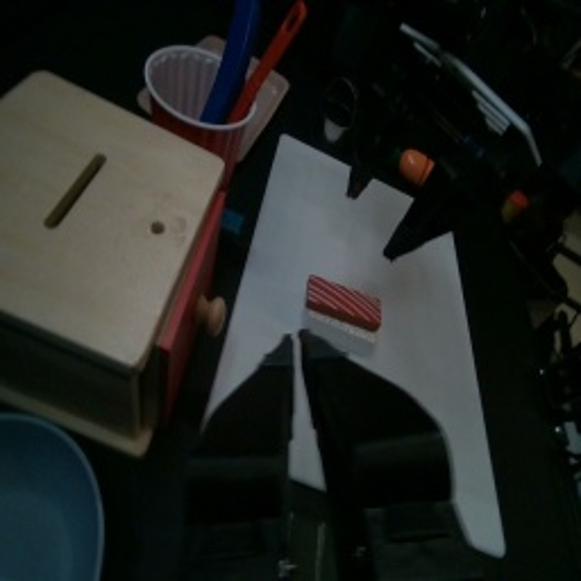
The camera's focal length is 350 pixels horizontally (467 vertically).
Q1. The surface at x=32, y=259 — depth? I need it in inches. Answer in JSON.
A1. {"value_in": 7.2}

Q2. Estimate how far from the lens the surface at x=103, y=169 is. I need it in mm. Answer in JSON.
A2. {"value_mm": 232}

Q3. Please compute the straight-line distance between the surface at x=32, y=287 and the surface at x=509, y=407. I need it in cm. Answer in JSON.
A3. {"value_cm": 44.8}

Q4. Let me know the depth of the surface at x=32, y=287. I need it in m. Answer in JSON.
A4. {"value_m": 0.175}

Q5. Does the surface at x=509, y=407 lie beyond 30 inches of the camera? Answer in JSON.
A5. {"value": false}

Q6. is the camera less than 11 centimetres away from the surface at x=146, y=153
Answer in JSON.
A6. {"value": false}

